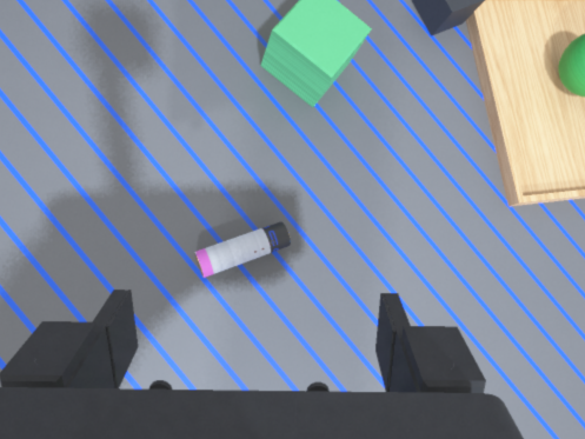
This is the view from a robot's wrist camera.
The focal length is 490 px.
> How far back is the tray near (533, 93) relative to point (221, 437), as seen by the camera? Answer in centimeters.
24.7
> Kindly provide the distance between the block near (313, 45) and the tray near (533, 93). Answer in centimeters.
16.9
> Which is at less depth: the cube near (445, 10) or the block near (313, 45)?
block
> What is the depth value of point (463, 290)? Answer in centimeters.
29.7
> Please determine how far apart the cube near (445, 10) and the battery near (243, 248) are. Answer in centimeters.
19.6
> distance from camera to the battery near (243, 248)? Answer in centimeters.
25.7
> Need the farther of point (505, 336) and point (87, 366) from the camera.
point (505, 336)
